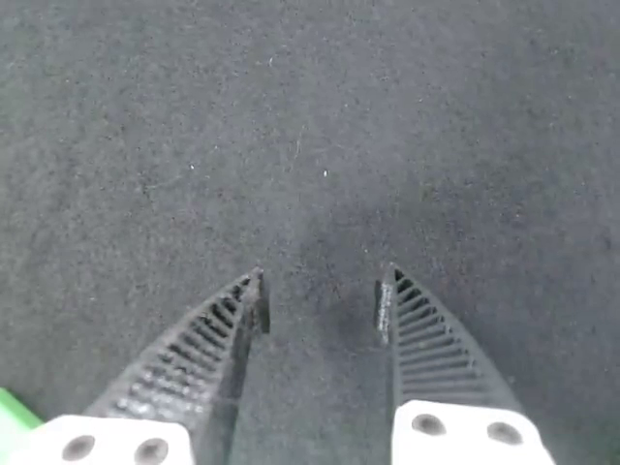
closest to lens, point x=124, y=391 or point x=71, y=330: point x=124, y=391
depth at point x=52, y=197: 16.1cm
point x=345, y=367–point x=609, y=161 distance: 12.2cm
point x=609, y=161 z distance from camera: 16.2cm
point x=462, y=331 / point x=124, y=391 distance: 7.2cm
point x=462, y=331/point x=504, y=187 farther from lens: point x=504, y=187
